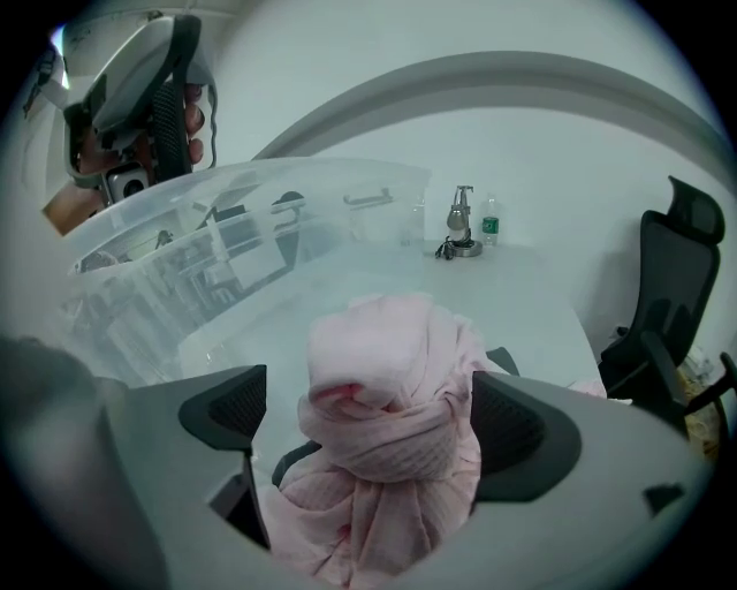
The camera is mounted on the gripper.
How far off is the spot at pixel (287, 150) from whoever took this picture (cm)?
The depth is 94.2 centimeters.
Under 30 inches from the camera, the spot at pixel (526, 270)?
Yes.
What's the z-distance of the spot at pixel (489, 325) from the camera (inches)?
12.0 inches or so.
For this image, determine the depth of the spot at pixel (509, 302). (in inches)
It's 13.5 inches away.
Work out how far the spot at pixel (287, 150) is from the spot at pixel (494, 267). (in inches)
Somewhere around 54.2 inches.
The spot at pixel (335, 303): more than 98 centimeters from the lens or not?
No.
